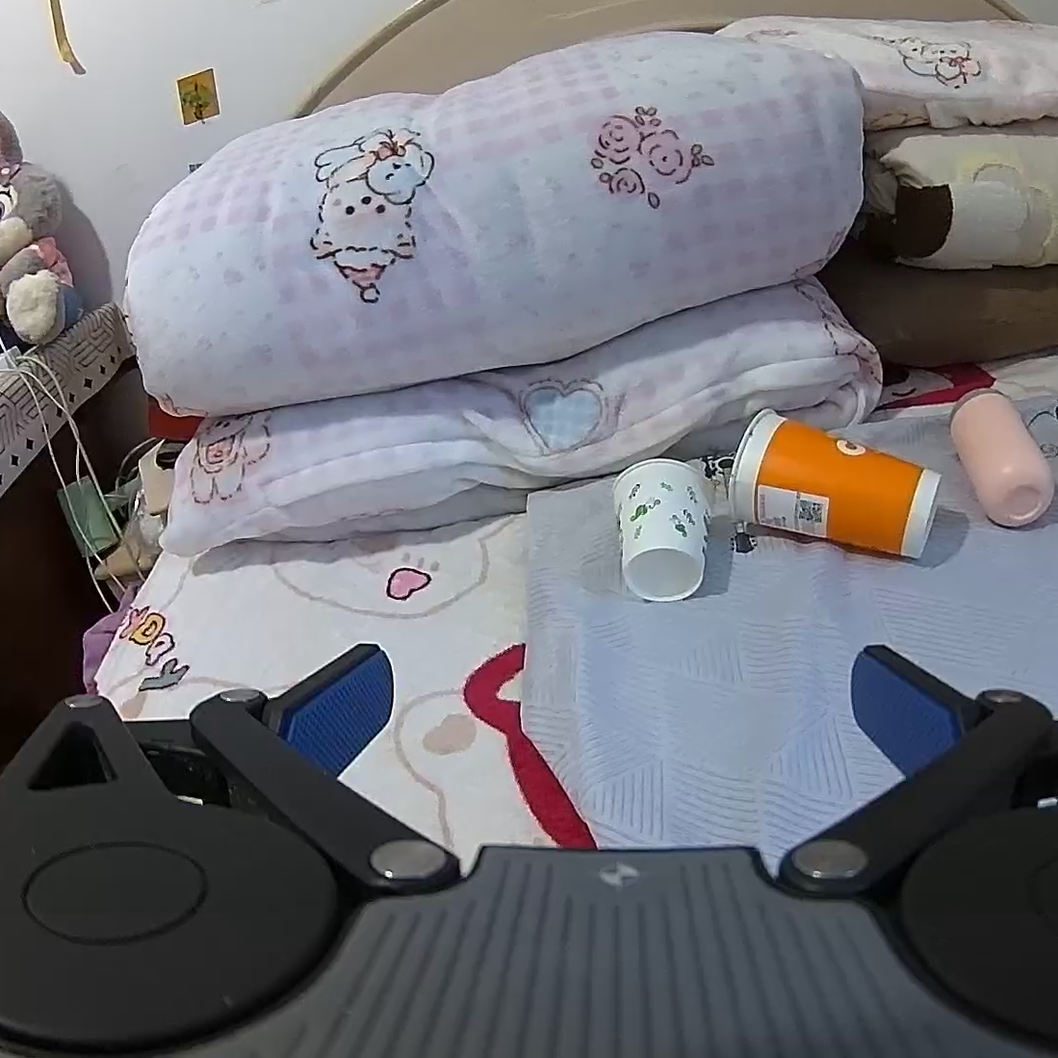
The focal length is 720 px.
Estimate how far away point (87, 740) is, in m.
0.076
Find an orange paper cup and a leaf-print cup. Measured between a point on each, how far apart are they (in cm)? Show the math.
Orange paper cup: pixel (795, 477), depth ≈ 47.0 cm
Leaf-print cup: pixel (661, 495), depth ≈ 48.4 cm
Difference across the image ≈ 9.0 cm
Depth difference = 48.4 − 47.0 = 1.4 cm
Total distance = √(difference across the image² + depth difference²) = √(9.0² + 1.4²) = 9.1 cm
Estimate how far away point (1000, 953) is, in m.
0.043
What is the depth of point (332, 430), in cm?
55.1
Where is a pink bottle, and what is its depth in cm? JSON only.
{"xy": [998, 451], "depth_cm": 46.5}
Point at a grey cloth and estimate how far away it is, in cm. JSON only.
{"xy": [699, 721], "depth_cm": 39.2}
